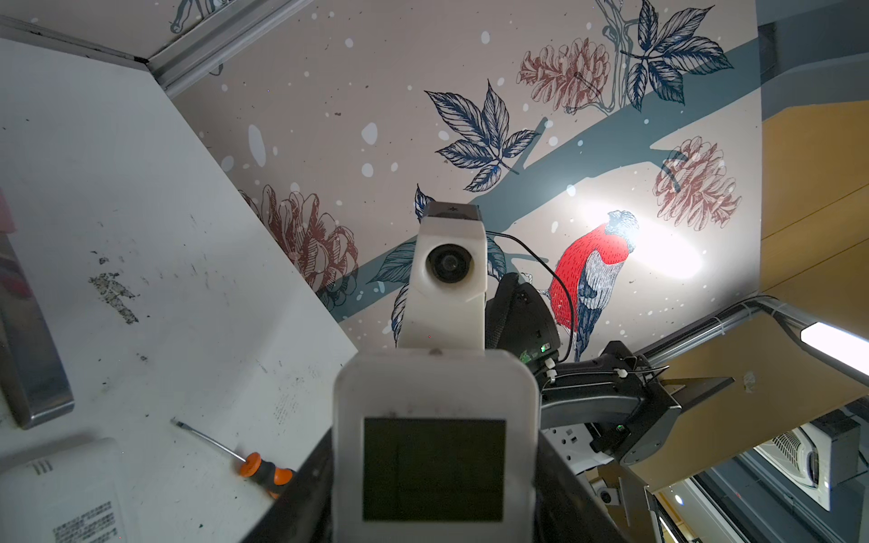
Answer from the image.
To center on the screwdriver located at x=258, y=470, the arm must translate left.
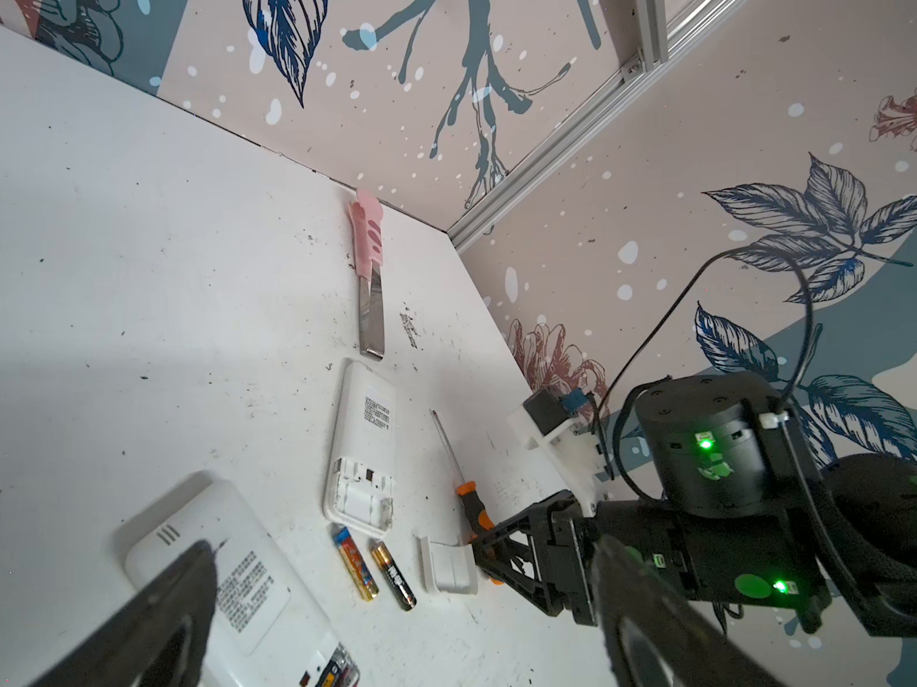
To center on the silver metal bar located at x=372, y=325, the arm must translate left.
